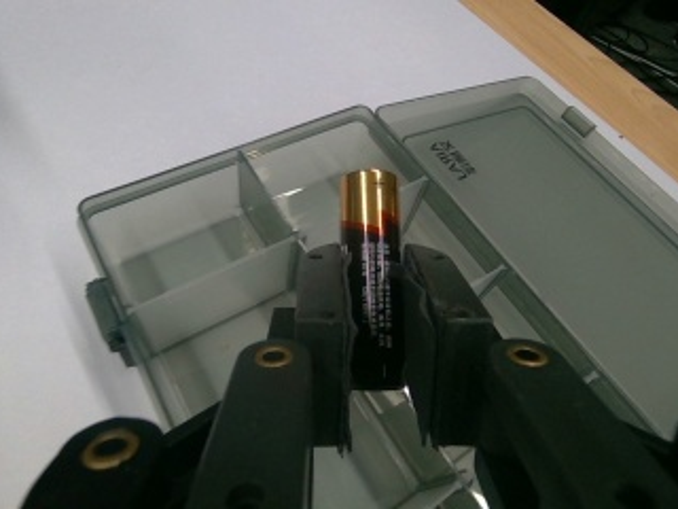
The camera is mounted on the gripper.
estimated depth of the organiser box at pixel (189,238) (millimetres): 210
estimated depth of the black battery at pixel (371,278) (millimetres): 90
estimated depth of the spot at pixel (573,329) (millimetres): 211
